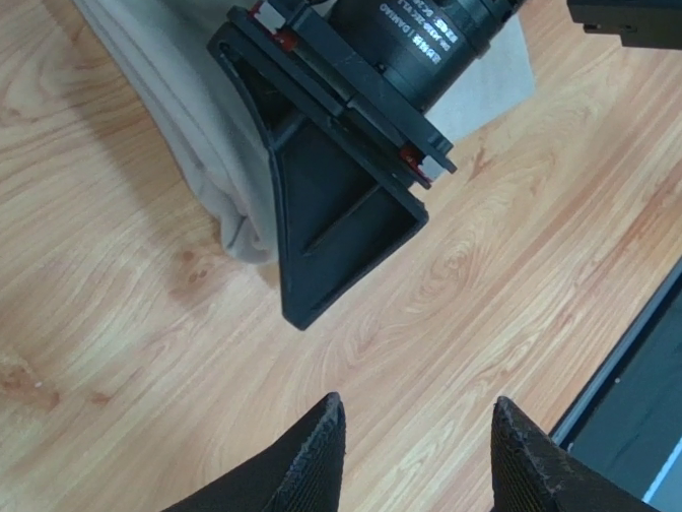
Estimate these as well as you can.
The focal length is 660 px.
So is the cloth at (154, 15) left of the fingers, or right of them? Left.
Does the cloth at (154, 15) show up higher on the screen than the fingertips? Yes.
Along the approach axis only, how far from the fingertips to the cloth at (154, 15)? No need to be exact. ~19 cm.
